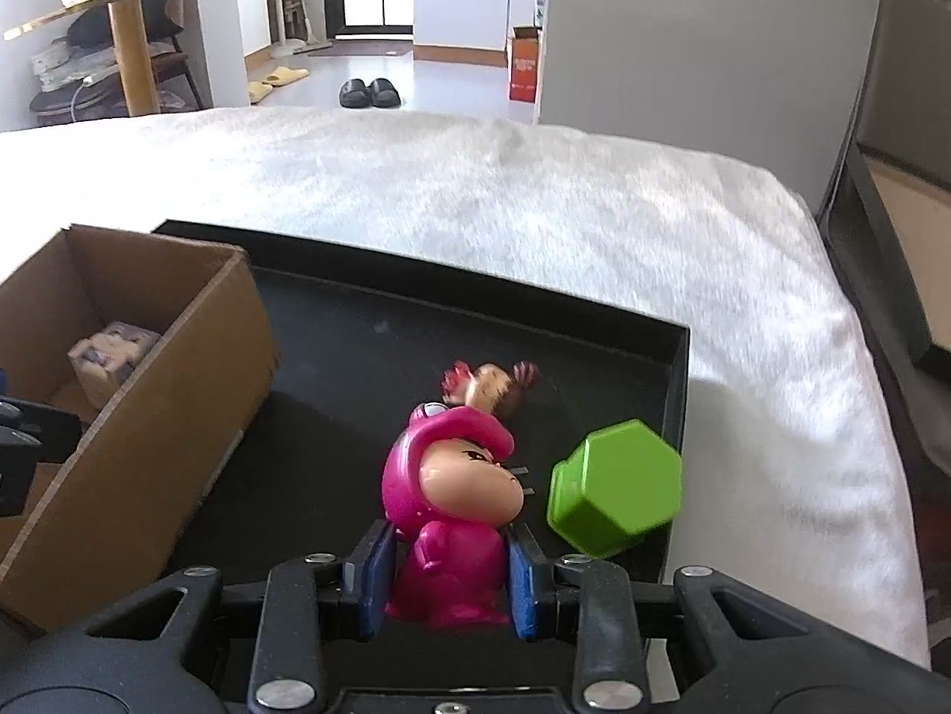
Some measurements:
far object the small doll located at (450, 496) vs the cardboard box located at (524, 43) - the cardboard box
the green block width estimate - 6 cm
measured depth of the green block - 21 cm
the green block located at (615, 489) to the cardboard box located at (524, 43) dist - 202 cm
